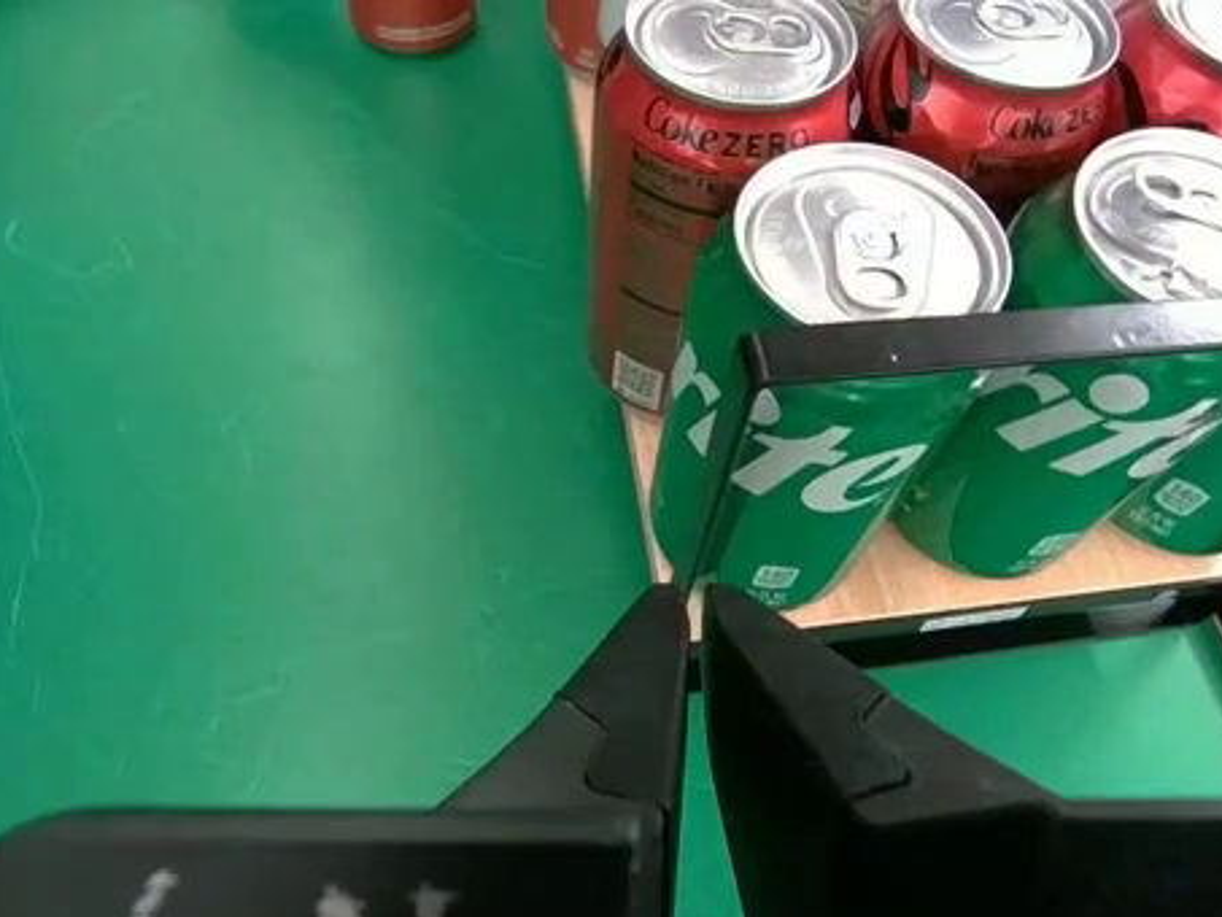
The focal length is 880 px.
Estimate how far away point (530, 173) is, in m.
0.406
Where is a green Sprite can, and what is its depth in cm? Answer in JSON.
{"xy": [856, 241], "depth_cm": 16.9}
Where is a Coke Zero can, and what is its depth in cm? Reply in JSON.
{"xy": [988, 68], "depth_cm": 19.9}
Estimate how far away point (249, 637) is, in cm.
29.1
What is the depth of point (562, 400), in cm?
34.6
